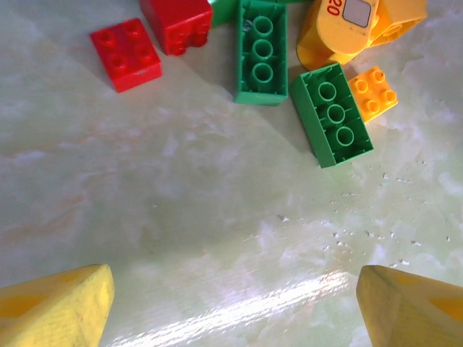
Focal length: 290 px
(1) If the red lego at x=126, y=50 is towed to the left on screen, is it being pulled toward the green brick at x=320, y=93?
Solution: no
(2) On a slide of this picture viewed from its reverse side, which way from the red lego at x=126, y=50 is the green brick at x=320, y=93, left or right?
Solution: left
